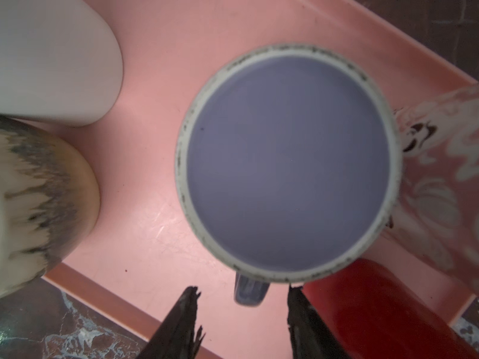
Measured across, the lavender mug at (288, 152) comes to 7.4 centimetres.
The estimated depth of the lavender mug at (288, 152) from the camera is 6.7 centimetres.
